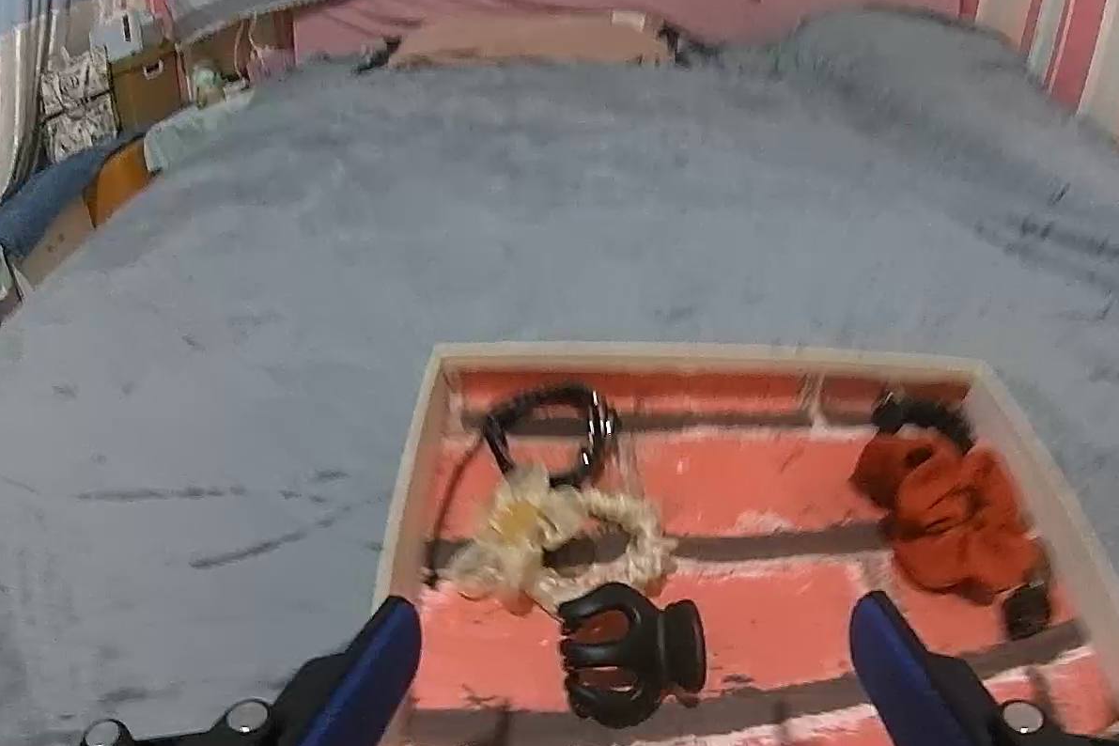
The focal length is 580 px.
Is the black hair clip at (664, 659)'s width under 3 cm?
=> no
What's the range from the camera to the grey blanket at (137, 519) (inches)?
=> About 8.9 in.
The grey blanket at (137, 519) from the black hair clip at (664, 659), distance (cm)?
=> approx 28.4 cm
